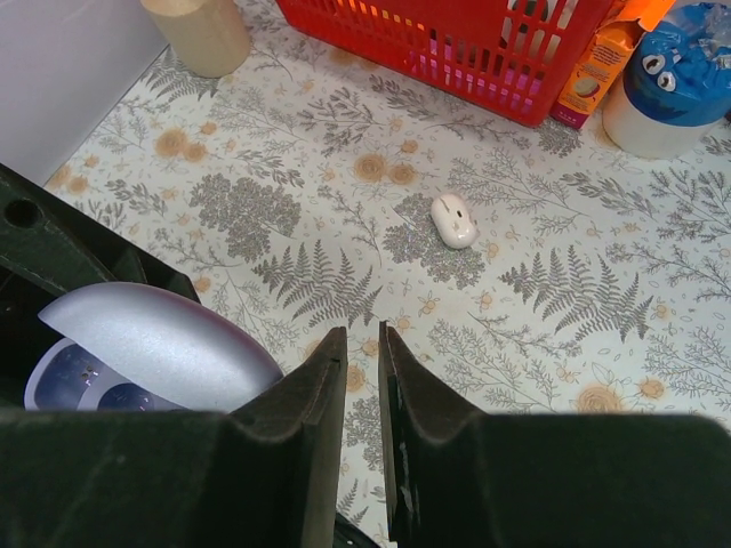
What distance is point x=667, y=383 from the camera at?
443 millimetres.
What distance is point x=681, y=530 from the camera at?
30 millimetres.
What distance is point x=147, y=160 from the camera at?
607 millimetres.
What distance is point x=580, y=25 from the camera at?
367 millimetres.
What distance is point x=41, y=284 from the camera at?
126 millimetres.
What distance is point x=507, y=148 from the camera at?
538 millimetres.
